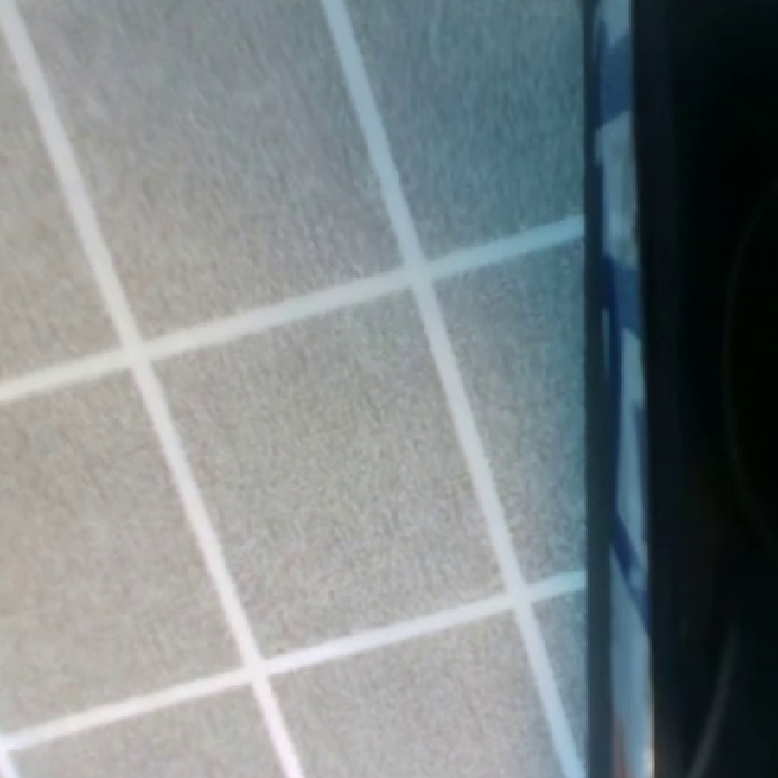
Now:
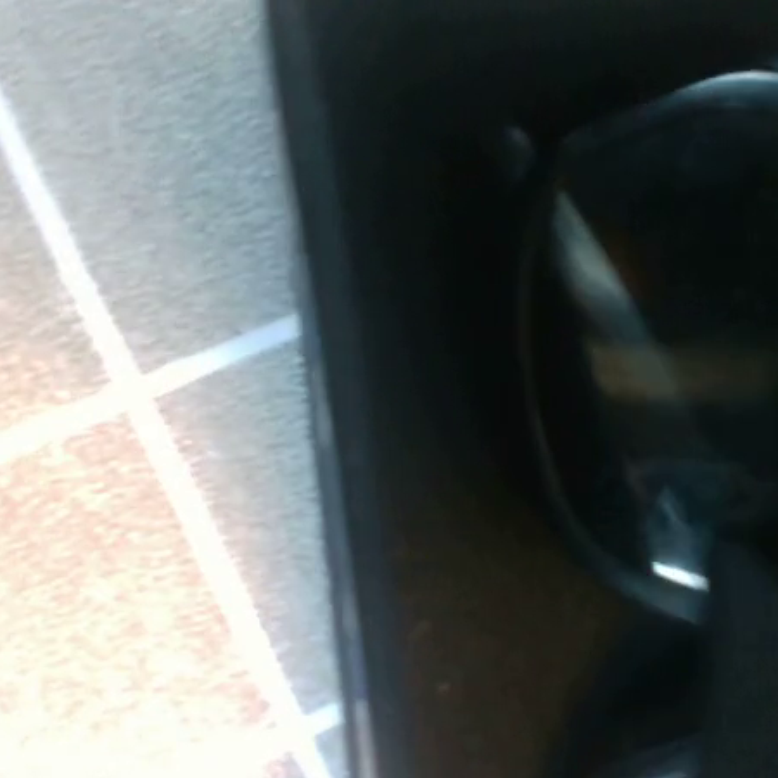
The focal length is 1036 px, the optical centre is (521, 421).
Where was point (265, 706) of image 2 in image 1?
[495, 569]
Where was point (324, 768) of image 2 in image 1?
[538, 633]
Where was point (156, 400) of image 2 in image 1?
[436, 284]
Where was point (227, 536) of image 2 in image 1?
[480, 414]
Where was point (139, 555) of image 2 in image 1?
[404, 420]
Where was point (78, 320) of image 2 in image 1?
[380, 204]
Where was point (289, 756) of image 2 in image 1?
[510, 617]
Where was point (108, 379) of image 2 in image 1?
[398, 259]
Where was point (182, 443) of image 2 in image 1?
[452, 325]
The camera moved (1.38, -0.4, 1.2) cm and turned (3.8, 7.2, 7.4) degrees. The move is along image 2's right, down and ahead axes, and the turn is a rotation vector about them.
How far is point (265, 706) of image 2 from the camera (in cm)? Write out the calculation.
Same point in image 1: (495, 569)
Lens distortion: small
With the camera's turn undone = (495, 569) rotated by (-3.8, -7.2, -7.4) degrees = (387, 652)
Parallax in x = 387 - 265 = 122 px
Pixels from centre = 387 - 521 = -134 px
Depth = (focal length * move right - pixels from centre * move ahead) / parallax = (1036 * 1.38 - (-134) * 1.2) / 122 = (1429.68 - (-160.8)) / 122 = 1590.48 / 122 = 13.0 cm
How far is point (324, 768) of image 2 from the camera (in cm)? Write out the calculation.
Same point in image 1: (538, 633)
Lens distortion: small
With the camera's turn undone = (538, 633) rotated by (-3.8, -7.2, -7.4) degrees = (439, 711)
Parallax in x = 439 - 324 = 115 px
Pixels from centre = 439 - 521 = -82 px
Depth = (focal length * move right - pixels from centre * move ahead) / parallax = (1036 * 1.38 - (-82) * 1.2) / 115 = (1429.68 - (-98.4)) / 115 = 1528.08 / 115 = 13.3 cm
